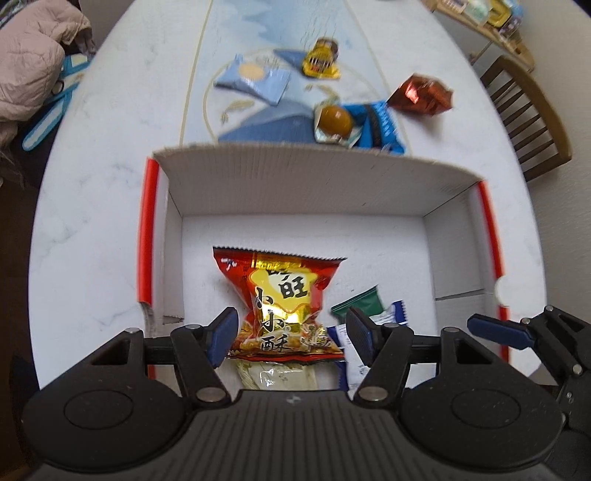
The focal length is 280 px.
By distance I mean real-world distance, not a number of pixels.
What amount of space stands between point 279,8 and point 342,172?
0.44 metres

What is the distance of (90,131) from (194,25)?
0.26 m

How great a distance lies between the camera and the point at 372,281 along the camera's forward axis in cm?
27.8

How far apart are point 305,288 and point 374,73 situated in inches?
14.63

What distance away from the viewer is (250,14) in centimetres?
36.3

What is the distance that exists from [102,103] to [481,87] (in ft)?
2.42

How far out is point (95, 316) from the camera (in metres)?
0.22

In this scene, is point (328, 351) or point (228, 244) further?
point (228, 244)

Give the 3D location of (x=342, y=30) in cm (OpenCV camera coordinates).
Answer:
(9.4, -40.4, 39.4)

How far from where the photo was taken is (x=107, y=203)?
0.24 m

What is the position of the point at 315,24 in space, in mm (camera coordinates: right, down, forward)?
(42, -405, 384)

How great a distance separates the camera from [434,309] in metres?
0.28

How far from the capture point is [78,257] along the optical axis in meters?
0.23

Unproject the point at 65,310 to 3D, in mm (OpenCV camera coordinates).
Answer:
(-234, 66, 209)

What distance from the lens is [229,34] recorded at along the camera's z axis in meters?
0.34

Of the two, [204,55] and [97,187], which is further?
[204,55]

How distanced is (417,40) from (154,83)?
544mm

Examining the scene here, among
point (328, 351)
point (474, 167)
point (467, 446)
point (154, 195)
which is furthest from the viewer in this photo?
point (474, 167)

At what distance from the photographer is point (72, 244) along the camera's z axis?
0.23 m

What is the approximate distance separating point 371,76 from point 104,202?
415 mm

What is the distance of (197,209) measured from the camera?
244 millimetres

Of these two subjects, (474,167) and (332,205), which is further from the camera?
(474,167)

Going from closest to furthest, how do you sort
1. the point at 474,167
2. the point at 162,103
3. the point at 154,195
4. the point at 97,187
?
the point at 154,195 → the point at 97,187 → the point at 162,103 → the point at 474,167
